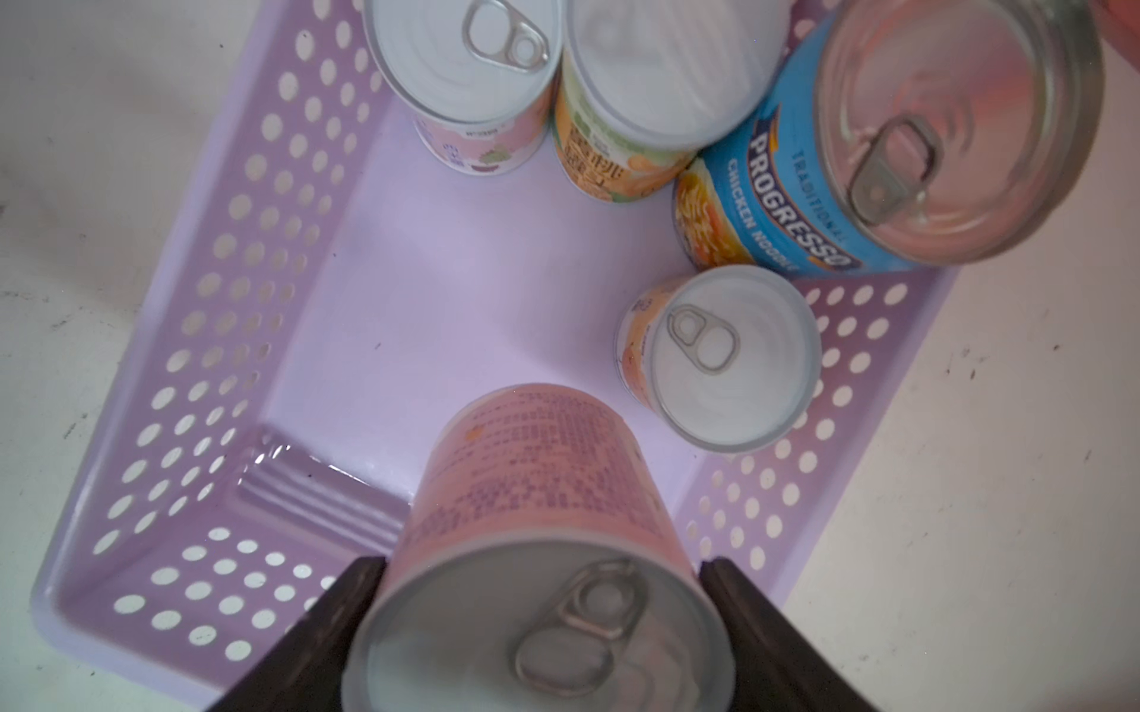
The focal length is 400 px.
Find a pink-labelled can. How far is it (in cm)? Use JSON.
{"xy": [465, 57], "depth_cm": 15.1}
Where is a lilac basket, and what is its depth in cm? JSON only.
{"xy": [366, 288], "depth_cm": 21.5}
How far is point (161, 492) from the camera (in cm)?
17.1
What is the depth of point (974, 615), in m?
0.26
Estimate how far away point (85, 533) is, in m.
0.14
